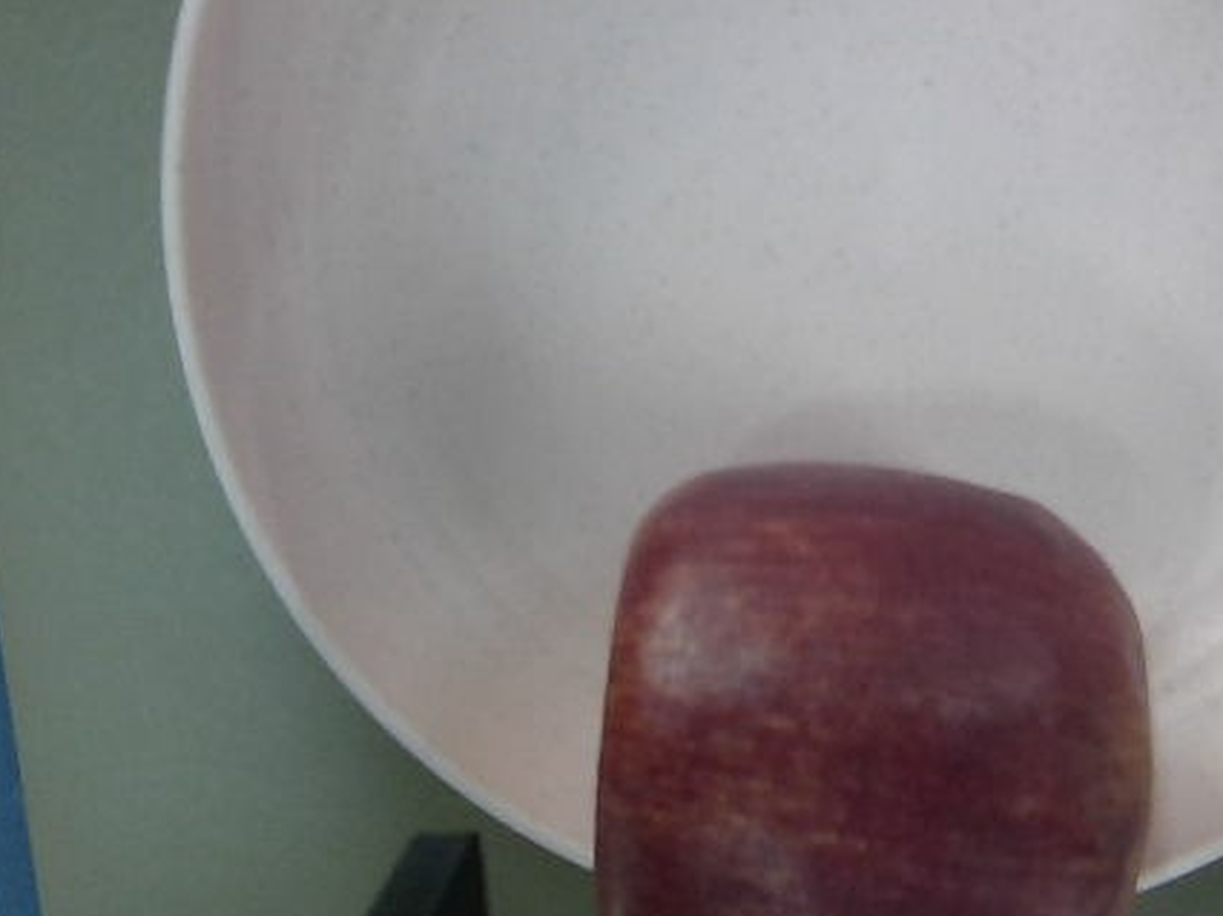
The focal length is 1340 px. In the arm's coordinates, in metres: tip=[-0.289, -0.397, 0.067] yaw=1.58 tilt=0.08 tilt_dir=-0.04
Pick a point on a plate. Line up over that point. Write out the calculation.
Plate: pixel (1187, 202)
Going straight down, the gripper lands at: (883, 866)
Error right in the image ~ 0.047 m
Error up in the image ~ 0.073 m
Image right, in the arm's axes = (cos(yaw), sin(yaw)) = (cos(1.58), sin(1.58)) = (-0.009, 1.000)
Image up, in the arm's axes = (-sin(yaw), cos(yaw)) = (-1.000, -0.009)
Move = error right * image right + error up * image up = 0.047 * (-0.009, 1.000) + 0.073 * (-1.000, -0.009) = (-0.073, 0.046) m
New position = tip + move = (-0.289, -0.397) + (-0.073, 0.046) = (-0.362, -0.351) m
Distance to move = sqrt((-0.073)**2 + 0.046**2) = 0.086 m
Lined up before moving (within 0.02 m)? 0.086 >= 0.02, so no
